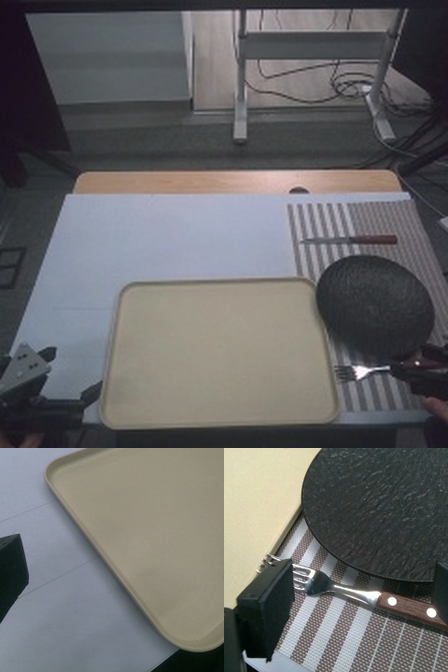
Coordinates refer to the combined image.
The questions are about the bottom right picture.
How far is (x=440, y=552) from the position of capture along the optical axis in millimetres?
150

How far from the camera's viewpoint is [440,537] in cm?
15.8

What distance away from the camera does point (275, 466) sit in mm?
264

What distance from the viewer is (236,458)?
0.292 meters

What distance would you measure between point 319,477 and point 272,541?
82mm

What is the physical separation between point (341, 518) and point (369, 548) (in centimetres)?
4.2

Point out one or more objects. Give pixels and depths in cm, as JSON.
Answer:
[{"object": "fork", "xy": [366, 598], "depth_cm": 15.7}, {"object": "round black slate plate", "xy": [435, 504], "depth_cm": 17.5}]

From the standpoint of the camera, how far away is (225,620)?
6.3 centimetres

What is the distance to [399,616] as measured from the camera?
0.151 m

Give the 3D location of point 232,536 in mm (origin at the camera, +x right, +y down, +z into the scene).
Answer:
(-113, -26, 226)

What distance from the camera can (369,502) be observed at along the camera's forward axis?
19.1 cm

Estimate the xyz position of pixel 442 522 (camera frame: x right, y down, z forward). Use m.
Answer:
(0.088, -0.031, 0.164)

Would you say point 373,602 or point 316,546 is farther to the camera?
point 316,546

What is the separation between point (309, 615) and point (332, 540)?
64 millimetres

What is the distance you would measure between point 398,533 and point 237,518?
7.10 inches

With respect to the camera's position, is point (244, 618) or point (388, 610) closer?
point (244, 618)

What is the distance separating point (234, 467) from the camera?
0.284m

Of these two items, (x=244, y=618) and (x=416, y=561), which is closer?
(x=244, y=618)
